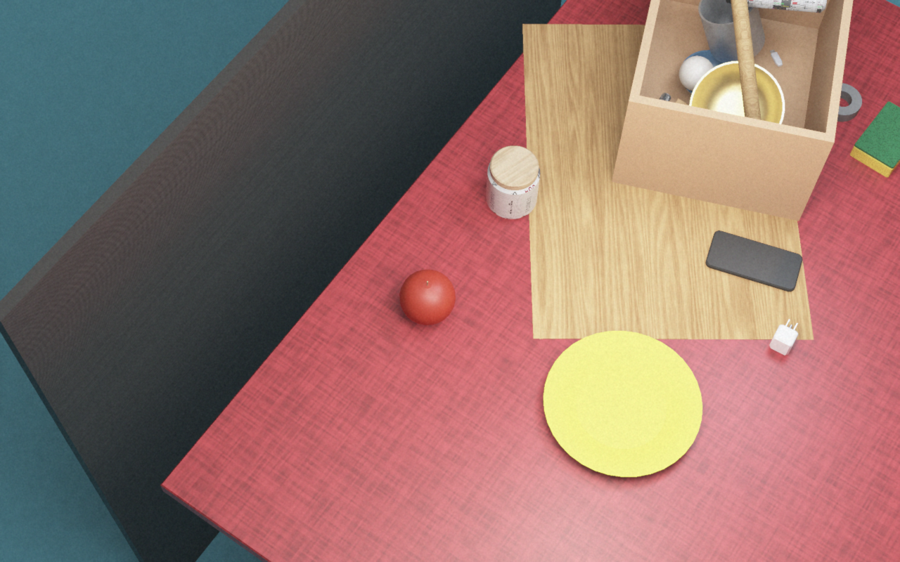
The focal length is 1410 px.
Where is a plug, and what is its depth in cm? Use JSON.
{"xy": [784, 338], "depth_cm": 207.7}
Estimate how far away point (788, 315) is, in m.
2.139
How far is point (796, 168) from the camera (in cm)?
210.1
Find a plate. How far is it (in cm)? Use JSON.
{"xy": [622, 403], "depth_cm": 206.2}
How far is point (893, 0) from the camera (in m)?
3.608
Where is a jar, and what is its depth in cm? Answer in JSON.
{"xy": [512, 182], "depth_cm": 213.1}
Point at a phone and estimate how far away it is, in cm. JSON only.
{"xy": [754, 260], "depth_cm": 217.4}
